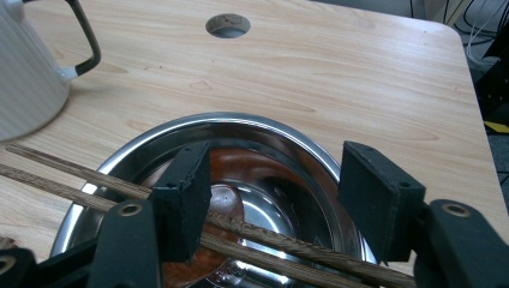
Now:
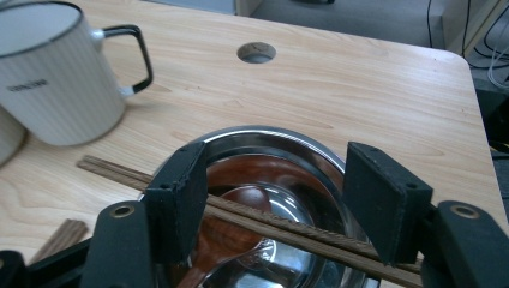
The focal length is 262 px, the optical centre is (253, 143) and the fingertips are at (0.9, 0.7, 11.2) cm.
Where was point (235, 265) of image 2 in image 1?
[202, 284]
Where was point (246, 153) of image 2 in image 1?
[216, 145]
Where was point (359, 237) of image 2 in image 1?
[349, 248]
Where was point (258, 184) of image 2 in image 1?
[229, 183]
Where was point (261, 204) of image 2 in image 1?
[232, 209]
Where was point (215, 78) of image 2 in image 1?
[180, 56]
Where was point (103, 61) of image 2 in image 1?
[27, 34]
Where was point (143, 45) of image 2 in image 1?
[80, 14]
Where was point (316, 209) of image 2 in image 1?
[295, 210]
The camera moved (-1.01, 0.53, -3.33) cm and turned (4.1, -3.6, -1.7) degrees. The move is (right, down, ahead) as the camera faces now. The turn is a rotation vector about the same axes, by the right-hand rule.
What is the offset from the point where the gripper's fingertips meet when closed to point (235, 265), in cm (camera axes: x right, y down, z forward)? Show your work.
Same point in image 1: (202, 284)
Lens distortion: small
Without the rotation = (202, 284) rotated by (-4.1, 3.6, 1.7) degrees = (213, 306)
Disparity in y = 306 - 265 = 41 px
Pixels from centre = 306 - 143 = 163 px
Depth = (focal length · move down - pixels from centre · move ahead) / disparity = (262 · 0.53 - 163 · (-3.33)) / 41 = (138.86 - (-542.79)) / 41 = 681.65 / 41 = 16.6 cm
Right of the camera = (x - centre x) · depth / focal length = (235 - 253) · 16.6 / 262 = -1.1 cm
Down from the camera = (y - centre y) · depth / focal length = (265 - 143) · 16.6 / 262 = 7.7 cm
From the fingertips = (right, down, depth) - fingertips = (-1.1, 7.7, 16.6) - (0.9, 0.7, 11.2) = (-2.0, 7.0, 5.4) cm
Between the fingers? no
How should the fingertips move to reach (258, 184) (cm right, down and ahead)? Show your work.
Same point in image 1: (229, 183)
Lens distortion: small
Without the rotation = (229, 183) rotated by (-4.1, 3.6, 1.7) degrees = (244, 202)
Disparity in y = 202 - 184 = 18 px
Pixels from centre = 202 - 143 = 59 px
Depth = (focal length · move down - pixels from centre · move ahead) / disparity = (262 · 0.53 - 59 · (-3.33)) / 18 = (138.86 - (-196.47)) / 18 = 335.33 / 18 = 18.6 cm
Right of the camera = (x - centre x) · depth / focal length = (258 - 253) · 18.6 / 262 = 0.4 cm
Down from the camera = (y - centre y) · depth / focal length = (184 - 143) · 18.6 / 262 = 2.9 cm
From the fingertips = (right, down, depth) - fingertips = (0.4, 2.9, 18.6) - (0.9, 0.7, 11.2) = (-0.5, 2.2, 7.4) cm
Between the fingers? no
